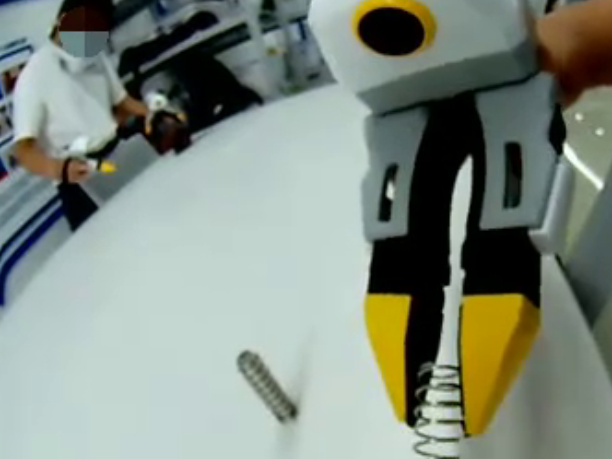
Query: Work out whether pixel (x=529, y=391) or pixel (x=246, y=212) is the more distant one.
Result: Pixel (x=246, y=212) is farther.
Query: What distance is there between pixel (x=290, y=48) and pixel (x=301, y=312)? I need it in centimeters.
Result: I'd say 285 cm.
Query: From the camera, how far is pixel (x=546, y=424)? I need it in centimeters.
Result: Roughly 16 cm.
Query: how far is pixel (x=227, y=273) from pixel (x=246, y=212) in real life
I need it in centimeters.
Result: The distance is about 15 cm.
